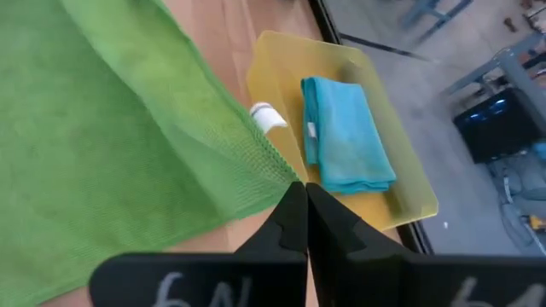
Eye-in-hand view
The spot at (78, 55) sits 11.1 inches from the camera.
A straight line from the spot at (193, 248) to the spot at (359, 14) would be 114.2 inches long.
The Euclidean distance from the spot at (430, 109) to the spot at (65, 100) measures 104.8 inches.
